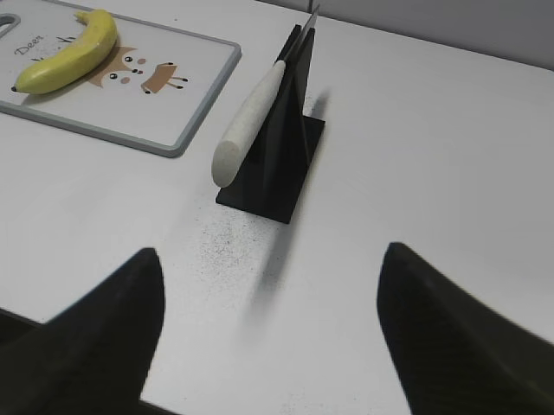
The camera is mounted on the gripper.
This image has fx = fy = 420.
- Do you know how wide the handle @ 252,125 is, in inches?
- About 0.8in, judging by the image.
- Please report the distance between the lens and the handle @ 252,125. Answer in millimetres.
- It's about 294mm away.
